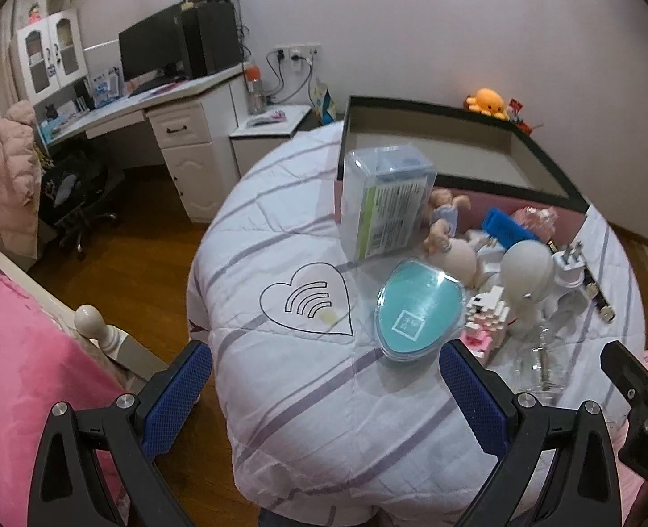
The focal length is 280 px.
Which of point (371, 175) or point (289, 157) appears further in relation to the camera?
point (289, 157)

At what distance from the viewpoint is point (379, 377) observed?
159 mm

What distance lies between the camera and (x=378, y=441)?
5.24 inches

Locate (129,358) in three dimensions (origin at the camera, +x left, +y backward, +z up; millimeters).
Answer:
(428, -468, -210)

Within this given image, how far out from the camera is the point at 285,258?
0.740 ft

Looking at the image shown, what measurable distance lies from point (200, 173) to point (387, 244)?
3.822ft

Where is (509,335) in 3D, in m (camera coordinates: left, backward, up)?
(-0.140, -0.169, -0.055)

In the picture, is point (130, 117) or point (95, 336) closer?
point (95, 336)

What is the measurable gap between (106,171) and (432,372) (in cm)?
196.5

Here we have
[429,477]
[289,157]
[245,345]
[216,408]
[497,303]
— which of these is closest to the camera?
[429,477]

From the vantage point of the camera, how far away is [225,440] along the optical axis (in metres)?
0.73

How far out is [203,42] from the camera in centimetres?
80.8

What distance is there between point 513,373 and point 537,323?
0.134 feet

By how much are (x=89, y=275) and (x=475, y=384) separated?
1786mm

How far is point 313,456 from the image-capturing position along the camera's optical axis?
0.14m

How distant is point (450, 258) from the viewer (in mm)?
185

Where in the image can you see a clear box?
(386,203)

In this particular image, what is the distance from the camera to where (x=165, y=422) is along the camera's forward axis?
6.6cm

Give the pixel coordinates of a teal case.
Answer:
(419,311)
